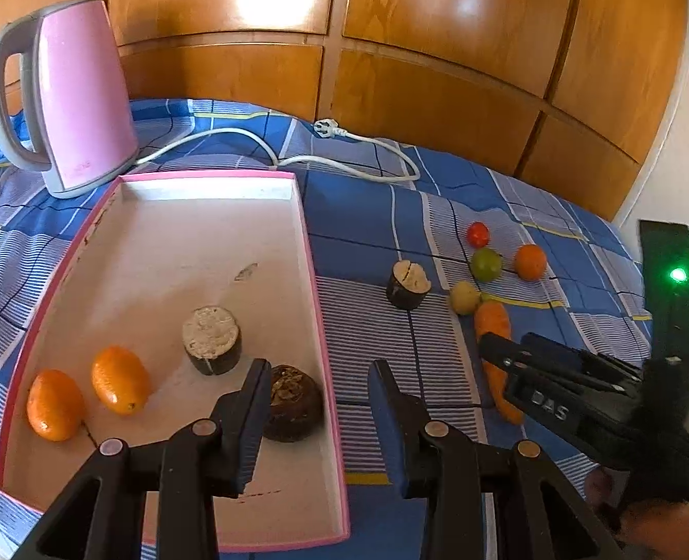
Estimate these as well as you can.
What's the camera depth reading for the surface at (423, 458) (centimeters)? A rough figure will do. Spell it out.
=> Seven centimetres
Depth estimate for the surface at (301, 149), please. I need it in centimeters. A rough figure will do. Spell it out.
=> Thirty-nine centimetres
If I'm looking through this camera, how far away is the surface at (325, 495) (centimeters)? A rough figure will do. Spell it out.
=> Fourteen centimetres
